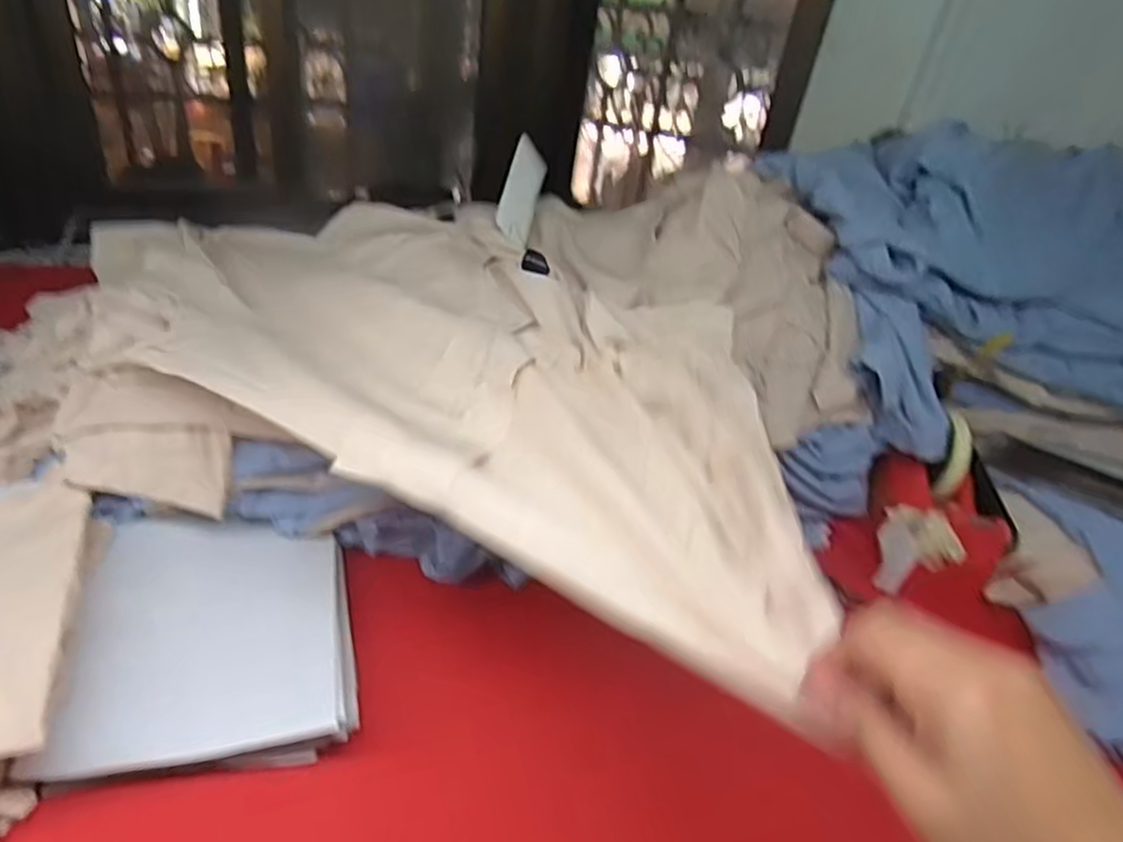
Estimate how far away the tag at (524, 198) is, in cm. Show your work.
Edge pixels: (533, 143), (507, 240)
Physical size ≈ 9.5 cm
Size in pixels = √((533 − 507)² + (240 − 143)²) = 100 px
Focal length ≈ 720 px
Depth = focal length × physical size ÷ size in pixels = 720 × 9.5 ÷ 100 = 68.4 cm
